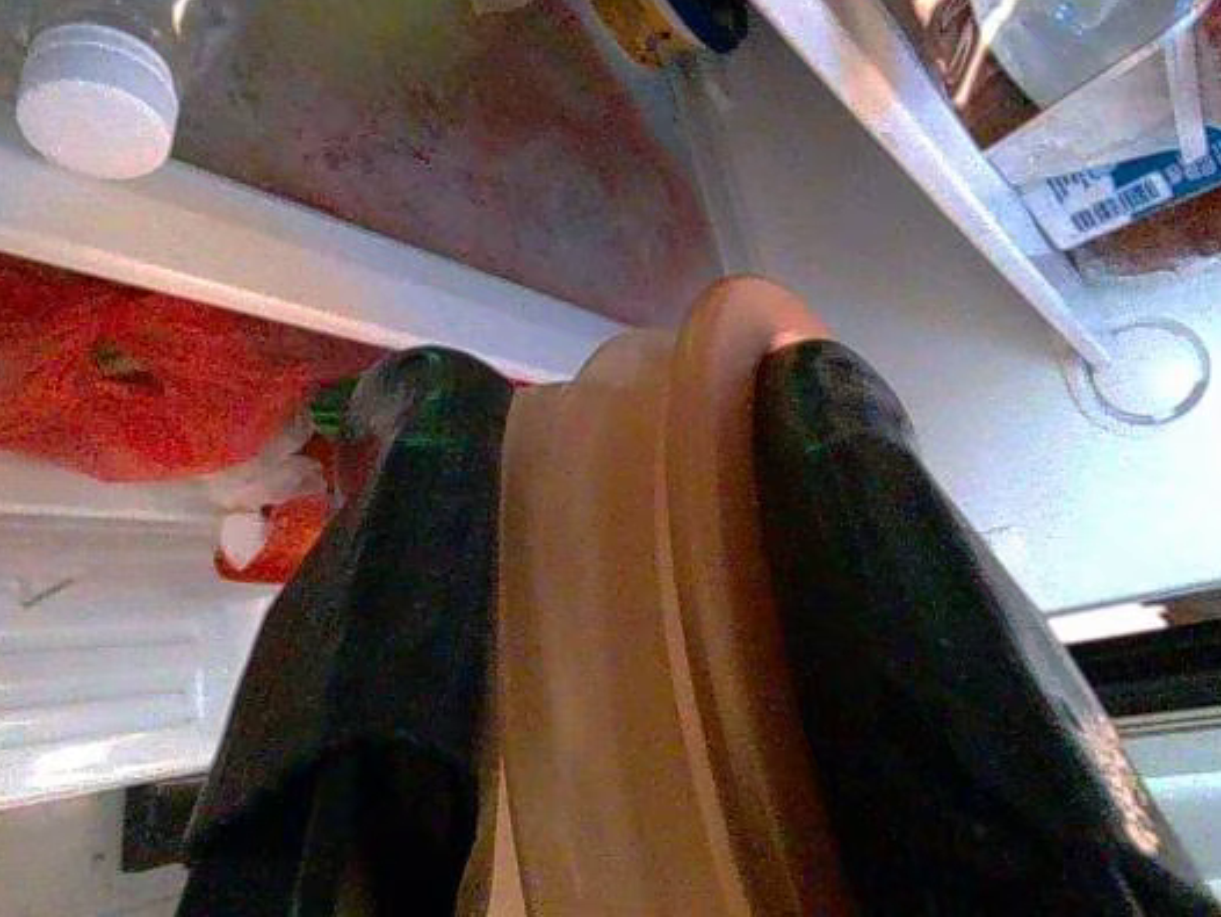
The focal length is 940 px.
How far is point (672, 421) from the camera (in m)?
0.080
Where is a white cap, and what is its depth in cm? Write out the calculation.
Pixel: (96, 94)
Opposite edges: (84, 171), (112, 28)
Apparent size = sqrt((112 - 84)^2 + (171 - 28)^2) = 146 px
Physical size: about 3.0 cm
Depth = focal length * physical size / apparent size = 940 * 3.0 / 146 = 19.3 cm
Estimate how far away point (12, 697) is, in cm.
62.8
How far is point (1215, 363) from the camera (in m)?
0.409
